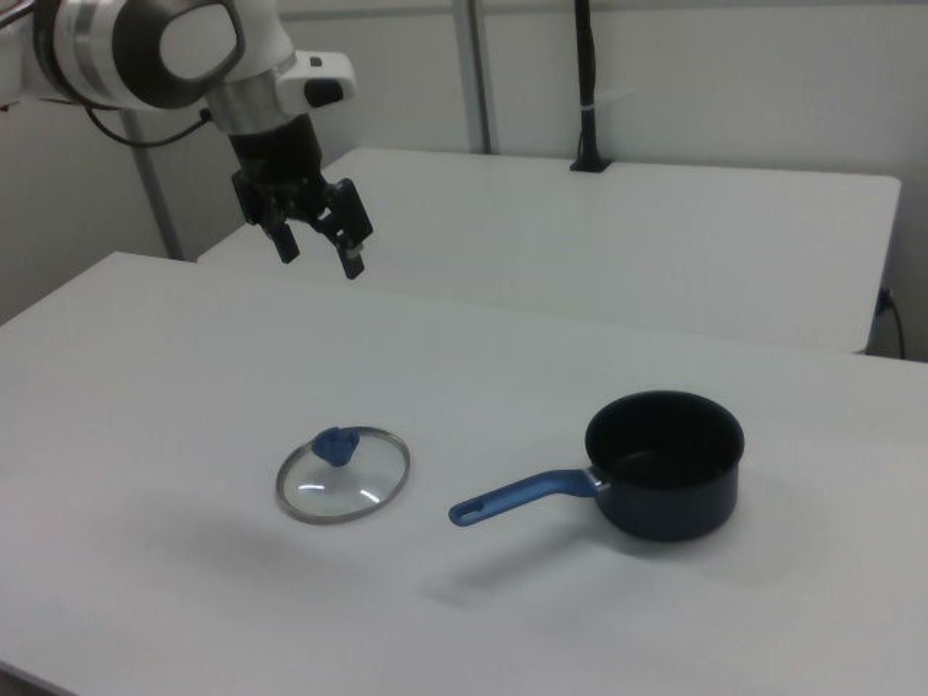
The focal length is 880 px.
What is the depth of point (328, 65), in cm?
76.7
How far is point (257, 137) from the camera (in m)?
0.792
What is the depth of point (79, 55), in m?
0.654
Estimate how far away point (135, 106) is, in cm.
67.5
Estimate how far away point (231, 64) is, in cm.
69.9
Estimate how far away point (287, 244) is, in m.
0.913
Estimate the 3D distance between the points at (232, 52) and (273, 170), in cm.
12.7
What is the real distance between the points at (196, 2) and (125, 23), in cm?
5.5
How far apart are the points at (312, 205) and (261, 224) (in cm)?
10.1
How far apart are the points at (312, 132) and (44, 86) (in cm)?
22.2
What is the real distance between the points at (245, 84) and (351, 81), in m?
0.090
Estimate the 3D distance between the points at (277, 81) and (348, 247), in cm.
16.8
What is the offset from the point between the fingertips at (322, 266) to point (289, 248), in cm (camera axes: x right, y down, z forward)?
-3.7, -2.0, 1.6
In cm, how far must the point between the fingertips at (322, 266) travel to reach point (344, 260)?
5.6
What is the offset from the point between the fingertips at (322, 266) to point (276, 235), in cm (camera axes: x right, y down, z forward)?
-4.7, -3.1, -0.2
